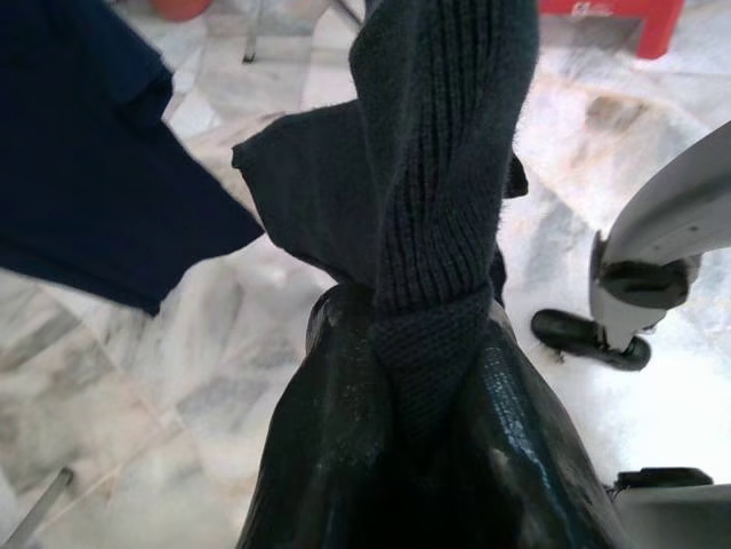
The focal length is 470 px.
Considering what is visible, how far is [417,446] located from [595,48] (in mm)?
1171

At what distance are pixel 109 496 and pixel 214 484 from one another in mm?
217

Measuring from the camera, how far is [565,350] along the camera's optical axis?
778mm

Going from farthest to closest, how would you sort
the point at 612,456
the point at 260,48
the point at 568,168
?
the point at 260,48
the point at 568,168
the point at 612,456

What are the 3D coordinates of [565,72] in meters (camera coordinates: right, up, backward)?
(0.428, 0.436, -0.988)

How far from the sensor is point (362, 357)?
6.2cm

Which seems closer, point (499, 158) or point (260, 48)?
point (499, 158)

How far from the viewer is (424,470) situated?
0.06 metres

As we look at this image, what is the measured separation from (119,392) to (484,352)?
1.05 meters

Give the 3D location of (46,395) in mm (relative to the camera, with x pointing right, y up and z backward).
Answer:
(-682, -256, -970)

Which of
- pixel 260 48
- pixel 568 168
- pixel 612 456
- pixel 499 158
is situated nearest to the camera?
pixel 499 158

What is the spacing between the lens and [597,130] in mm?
927

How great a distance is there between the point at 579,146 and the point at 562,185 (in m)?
0.10

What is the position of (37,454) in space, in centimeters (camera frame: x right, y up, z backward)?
(-67.3, -36.6, -93.1)

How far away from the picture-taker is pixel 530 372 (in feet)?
0.20

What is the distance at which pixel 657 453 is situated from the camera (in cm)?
70.2

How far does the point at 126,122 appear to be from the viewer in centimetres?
48.5

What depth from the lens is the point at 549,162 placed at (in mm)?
919

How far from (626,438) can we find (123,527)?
0.90m

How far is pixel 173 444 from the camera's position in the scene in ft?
2.92

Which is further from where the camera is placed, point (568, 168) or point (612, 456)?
point (568, 168)

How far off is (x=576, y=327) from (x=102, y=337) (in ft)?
3.12

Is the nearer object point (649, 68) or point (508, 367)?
point (508, 367)
